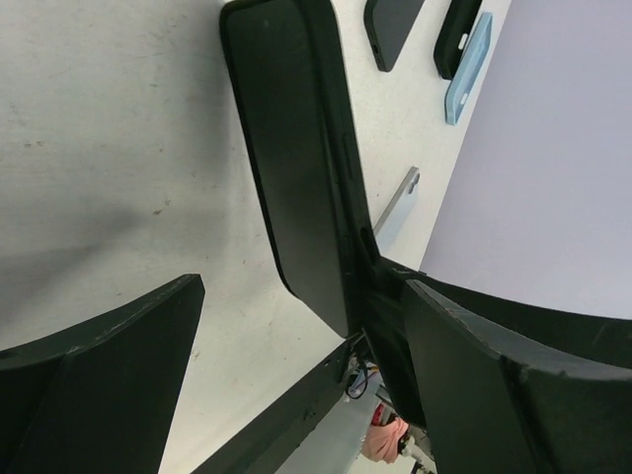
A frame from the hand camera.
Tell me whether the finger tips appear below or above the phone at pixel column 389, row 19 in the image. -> below
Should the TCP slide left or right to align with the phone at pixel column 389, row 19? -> right
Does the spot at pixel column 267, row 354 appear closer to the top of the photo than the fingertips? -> no
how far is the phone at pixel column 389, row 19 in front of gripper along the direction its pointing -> 0.234 m
